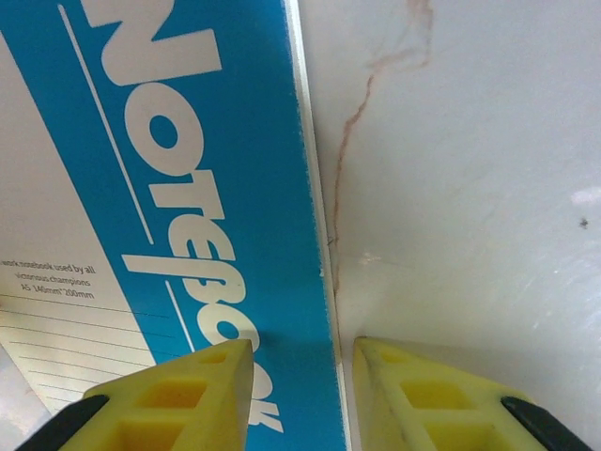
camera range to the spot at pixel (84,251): 0.101 metres
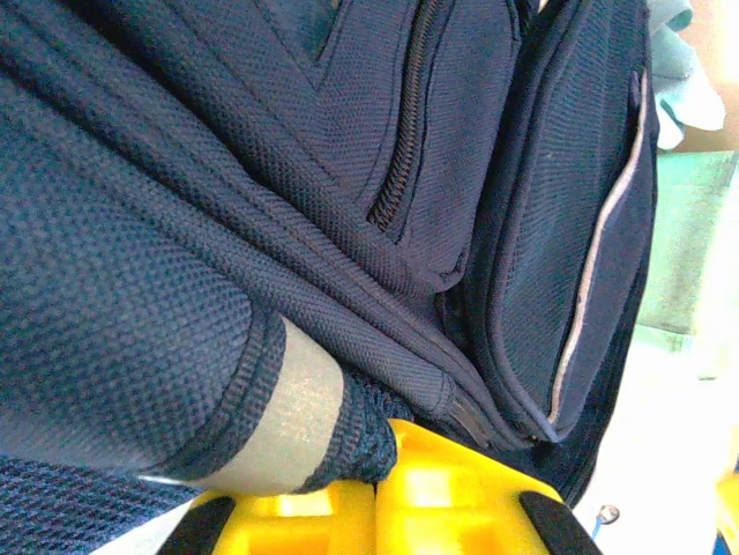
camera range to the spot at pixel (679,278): 0.467 metres
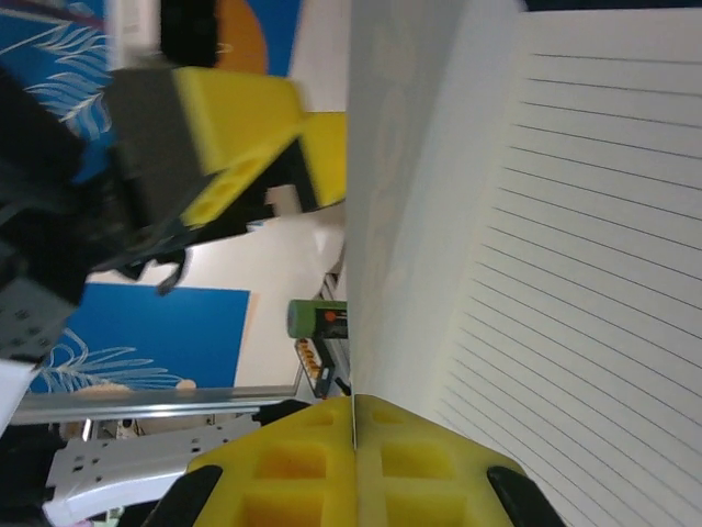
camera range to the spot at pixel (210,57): 0.225 metres
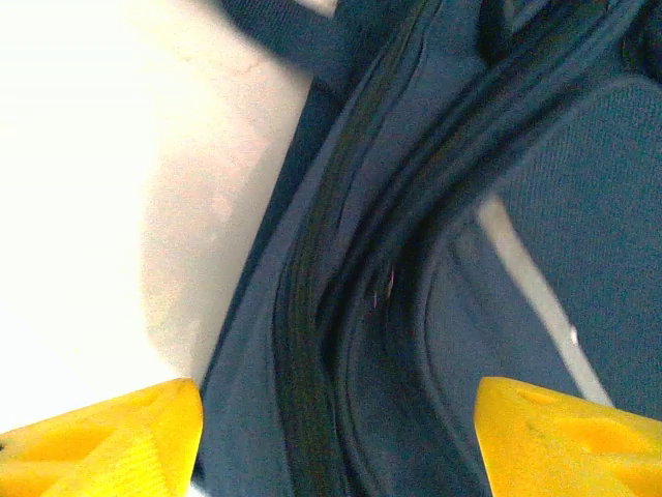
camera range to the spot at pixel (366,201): 0.166 metres
